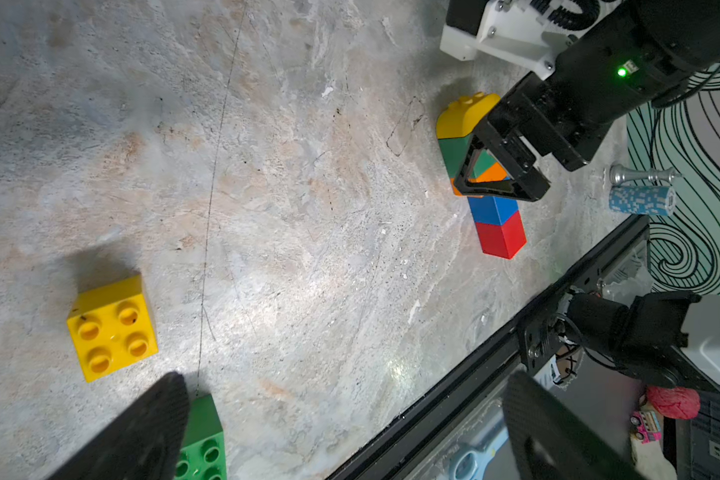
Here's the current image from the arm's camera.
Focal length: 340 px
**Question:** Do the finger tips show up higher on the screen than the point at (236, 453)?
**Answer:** yes

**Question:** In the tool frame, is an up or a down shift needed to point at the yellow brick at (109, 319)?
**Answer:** down

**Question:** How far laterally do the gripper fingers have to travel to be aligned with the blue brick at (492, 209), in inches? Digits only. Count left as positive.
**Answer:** -5.8

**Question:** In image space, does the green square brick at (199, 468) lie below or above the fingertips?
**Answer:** below

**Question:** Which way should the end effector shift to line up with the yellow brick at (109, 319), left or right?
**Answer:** left

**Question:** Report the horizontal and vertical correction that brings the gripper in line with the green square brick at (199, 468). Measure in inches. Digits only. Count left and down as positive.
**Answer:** [3.2, 5.0]

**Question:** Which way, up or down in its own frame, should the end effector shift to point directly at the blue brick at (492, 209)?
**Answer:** down

